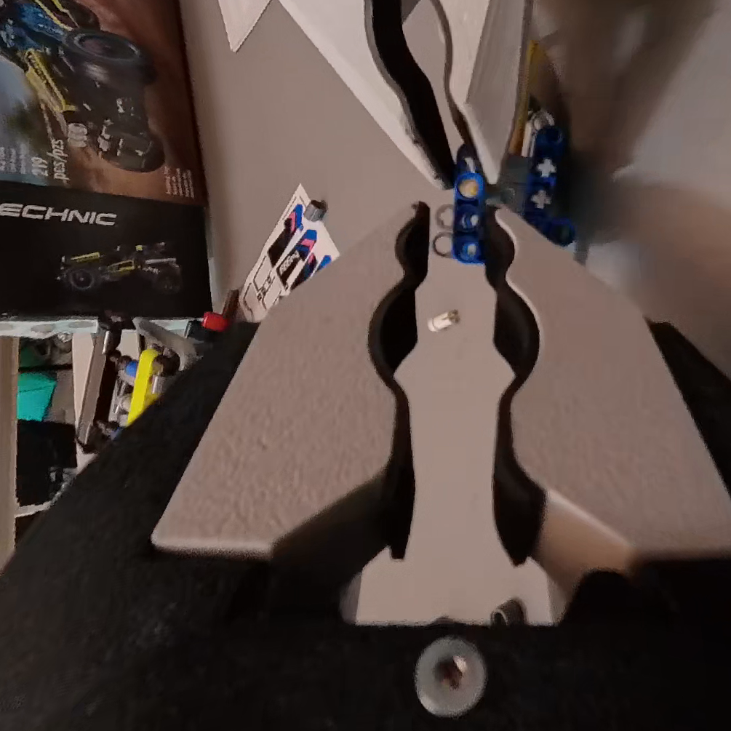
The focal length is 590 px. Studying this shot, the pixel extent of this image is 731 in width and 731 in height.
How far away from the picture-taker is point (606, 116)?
154 mm

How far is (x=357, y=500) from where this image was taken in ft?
0.240

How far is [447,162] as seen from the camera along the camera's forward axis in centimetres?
14.0

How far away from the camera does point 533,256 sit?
0.106 metres

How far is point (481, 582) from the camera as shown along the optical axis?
0.208 m

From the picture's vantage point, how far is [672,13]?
135mm

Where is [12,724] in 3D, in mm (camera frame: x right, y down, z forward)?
(-29, 29, 61)

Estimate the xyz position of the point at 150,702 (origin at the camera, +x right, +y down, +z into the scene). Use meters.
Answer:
(-0.016, 0.027, 0.057)

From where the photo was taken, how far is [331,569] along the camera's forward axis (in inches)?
2.92

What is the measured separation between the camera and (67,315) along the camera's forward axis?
12.51 inches

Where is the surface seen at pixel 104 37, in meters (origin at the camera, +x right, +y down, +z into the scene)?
(-0.153, -0.203, 0.357)

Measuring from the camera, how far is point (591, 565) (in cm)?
6.8
